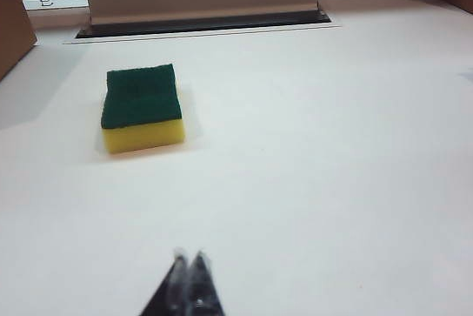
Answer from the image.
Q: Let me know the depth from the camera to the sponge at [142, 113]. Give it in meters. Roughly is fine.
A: Looking through the camera, the sponge at [142, 113] is about 0.35 meters away.
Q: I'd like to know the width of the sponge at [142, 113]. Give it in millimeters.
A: In reality, the sponge at [142, 113] is 67 millimeters wide.
